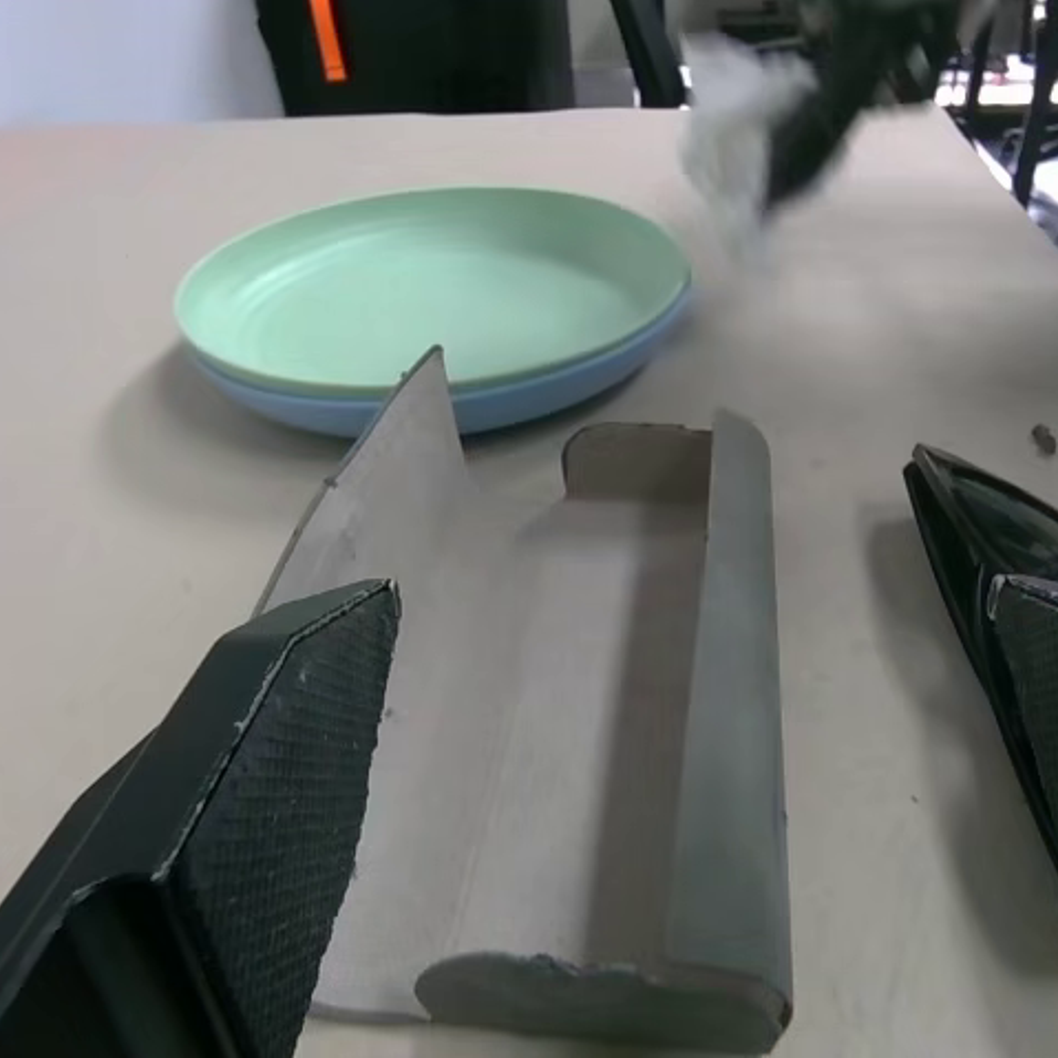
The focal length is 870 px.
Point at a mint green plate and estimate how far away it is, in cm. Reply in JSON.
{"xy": [323, 301], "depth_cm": 34.4}
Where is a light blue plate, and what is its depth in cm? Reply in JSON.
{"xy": [520, 400], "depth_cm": 25.2}
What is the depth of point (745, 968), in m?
0.109
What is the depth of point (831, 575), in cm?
20.6
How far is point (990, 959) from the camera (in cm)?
13.4
